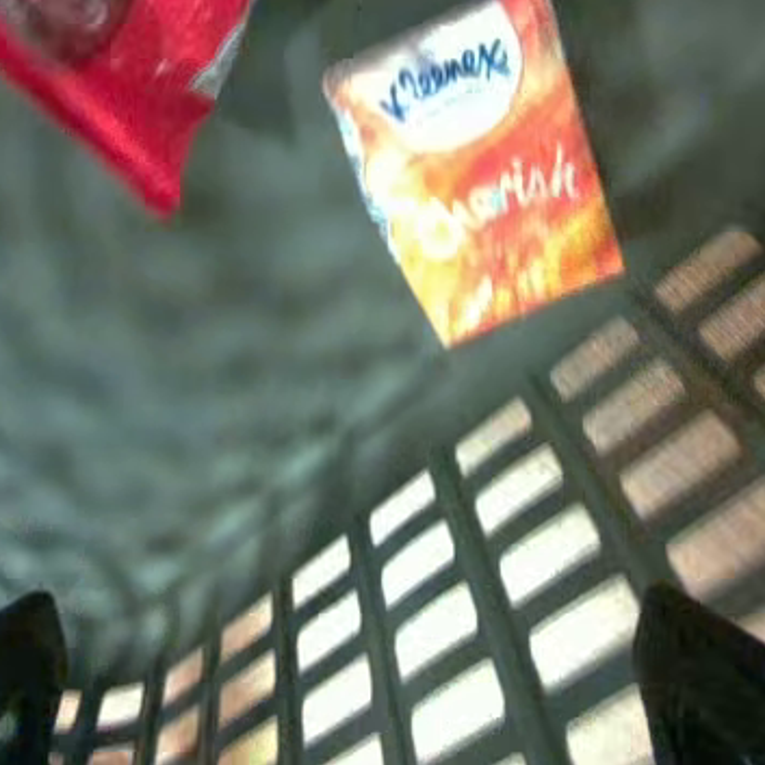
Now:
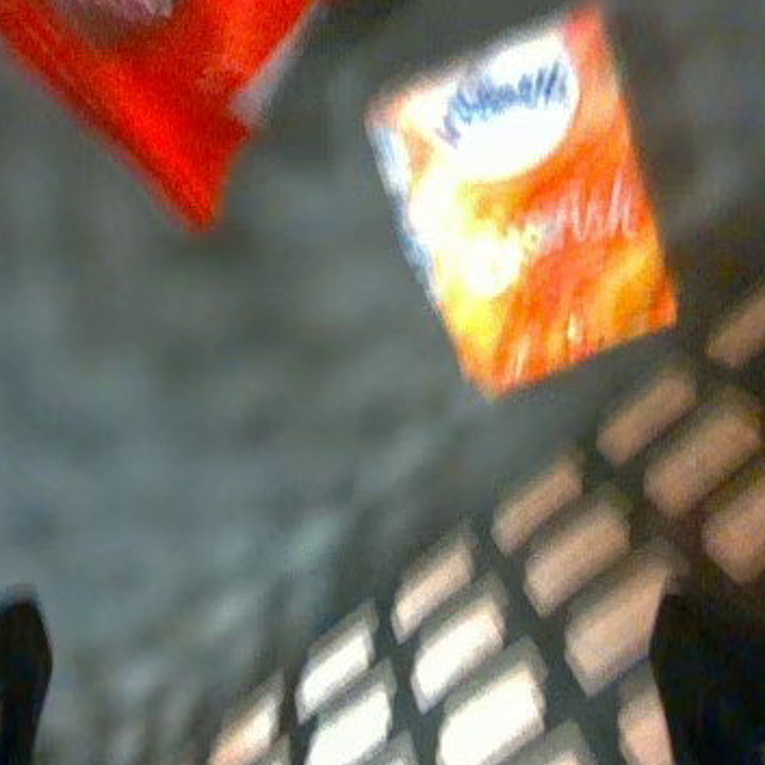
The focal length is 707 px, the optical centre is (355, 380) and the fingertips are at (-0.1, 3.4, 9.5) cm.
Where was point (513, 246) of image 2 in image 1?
[461, 210]
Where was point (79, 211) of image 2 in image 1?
[57, 186]
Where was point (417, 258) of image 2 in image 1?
[377, 218]
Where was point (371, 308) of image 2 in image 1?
[339, 263]
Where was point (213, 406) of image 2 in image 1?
[200, 355]
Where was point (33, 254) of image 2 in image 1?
[21, 224]
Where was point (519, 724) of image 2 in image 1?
[463, 628]
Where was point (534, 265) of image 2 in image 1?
[481, 228]
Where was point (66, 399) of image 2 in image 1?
[67, 354]
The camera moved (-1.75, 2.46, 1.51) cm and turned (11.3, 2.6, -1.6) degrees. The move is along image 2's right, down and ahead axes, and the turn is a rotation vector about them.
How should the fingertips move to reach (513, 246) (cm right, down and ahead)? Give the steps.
In image 1: (461, 210)
Lens distortion: small
Without the rotation = (461, 210) rotated by (-11.3, -2.6, 1.6) degrees = (429, 356)
Disparity in y = 356 - 246 = 110 px
Pixels from centre = 356 - 380 = -24 px
Depth = (focal length × move down - pixels from centre × move ahead) / disparity = (707 × 2.46 - (-24) × 1.51) / 110 = (1739.22 - (-36.24)) / 110 = 1775.46 / 110 = 16.1 cm
Right of the camera = (x - centre x) × depth / focal length = (513 - 355) × 16.1 / 707 = 3.6 cm
Down from the camera = (y - centre y) × depth / focal length = (246 - 380) × 16.1 / 707 = -3.1 cm
From the fingertips = (right, down, depth) - fingertips = (3.6, -3.1, 16.1) - (-0.1, 3.4, 9.5) = (3.7, -6.5, 6.6) cm
Would closing now pinch that exact spot? no
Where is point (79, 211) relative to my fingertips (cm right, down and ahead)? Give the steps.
In image 1: (57, 186)
Lens distortion: small
Without the rotation = (57, 186) rotated by (-11.3, -2.6, 1.6) degrees = (33, 319)
Disparity in y = 319 - 211 = 108 px
Pixels from centre = 319 - 380 = -61 px
Depth = (focal length × move down - pixels from centre × move ahead) / disparity = (707 × 2.46 - (-61) × 1.51) / 108 = (1739.22 - (-92.11)) / 108 = 1831.33 / 108 = 17.0 cm
Right of the camera = (x - centre x) × depth / focal length = (79 - 355) × 17.0 / 707 = -6.6 cm
Down from the camera = (y - centre y) × depth / focal length = (211 - 380) × 17.0 / 707 = -4.1 cm
From the fingertips = (right, down, depth) - fingertips = (-6.6, -4.1, 17.0) - (-0.1, 3.4, 9.5) = (-6.5, -7.5, 7.5) cm
Would closing now pinch that exact spot? no
